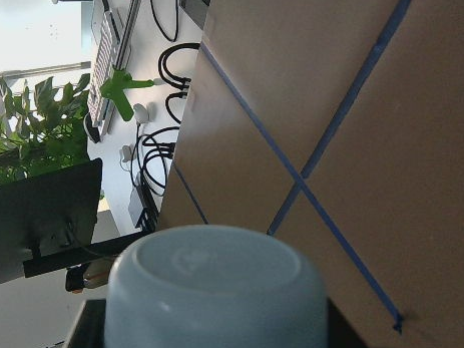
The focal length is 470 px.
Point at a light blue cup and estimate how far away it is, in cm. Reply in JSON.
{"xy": [216, 306], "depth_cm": 11.0}
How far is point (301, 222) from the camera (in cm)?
49.7
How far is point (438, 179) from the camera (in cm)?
33.4
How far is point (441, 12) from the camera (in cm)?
30.6
